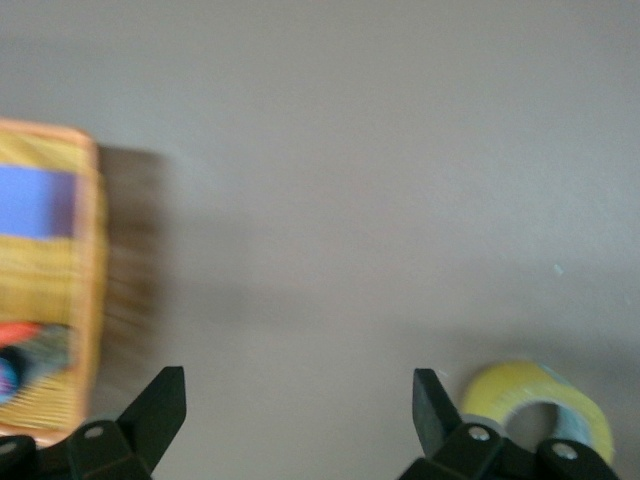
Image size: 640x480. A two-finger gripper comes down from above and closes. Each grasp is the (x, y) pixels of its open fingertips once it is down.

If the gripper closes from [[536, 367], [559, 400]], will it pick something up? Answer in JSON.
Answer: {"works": false, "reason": "finger_hits_object"}

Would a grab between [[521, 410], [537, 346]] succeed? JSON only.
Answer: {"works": true}

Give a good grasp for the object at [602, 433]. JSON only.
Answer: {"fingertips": [[541, 402], [554, 364]]}

